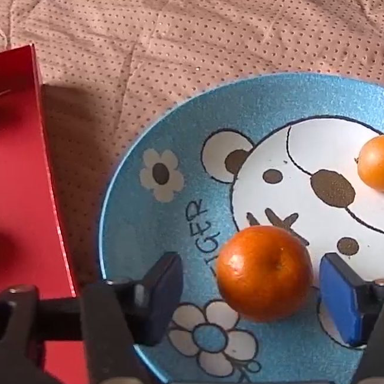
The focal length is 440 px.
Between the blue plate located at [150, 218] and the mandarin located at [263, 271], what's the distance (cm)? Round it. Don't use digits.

seven centimetres

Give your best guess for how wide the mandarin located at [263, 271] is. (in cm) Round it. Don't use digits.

four centimetres

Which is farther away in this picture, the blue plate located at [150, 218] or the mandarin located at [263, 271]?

the blue plate

